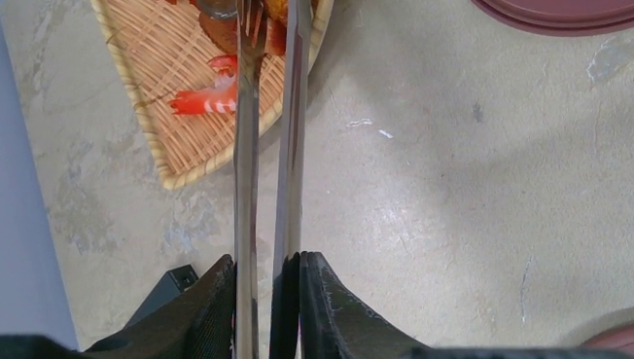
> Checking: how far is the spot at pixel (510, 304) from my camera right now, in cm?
23.2 centimeters
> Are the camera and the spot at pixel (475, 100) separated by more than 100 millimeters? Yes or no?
yes
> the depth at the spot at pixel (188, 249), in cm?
35.7 centimeters
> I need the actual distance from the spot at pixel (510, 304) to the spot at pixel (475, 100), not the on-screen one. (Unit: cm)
11.2 centimeters
